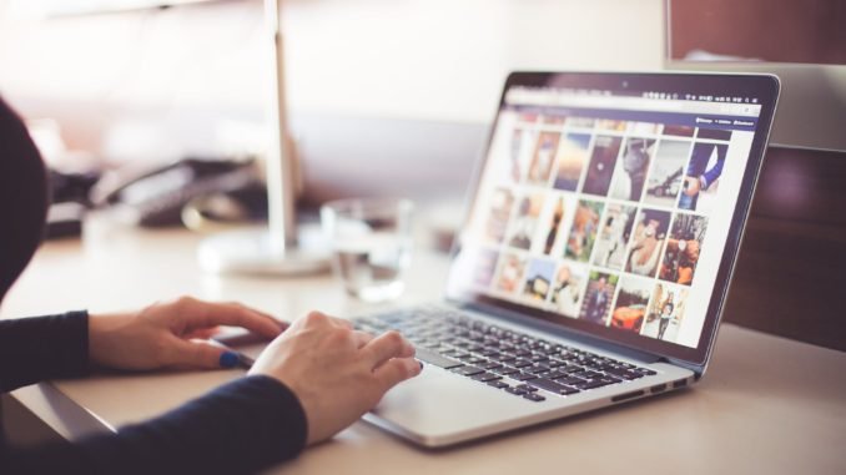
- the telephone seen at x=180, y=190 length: 8.1 inches
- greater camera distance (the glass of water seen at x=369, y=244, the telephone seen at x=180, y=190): the telephone
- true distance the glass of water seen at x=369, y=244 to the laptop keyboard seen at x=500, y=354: 11.9 inches
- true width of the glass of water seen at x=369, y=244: 2.9 inches
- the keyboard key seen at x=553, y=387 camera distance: 37.4 inches
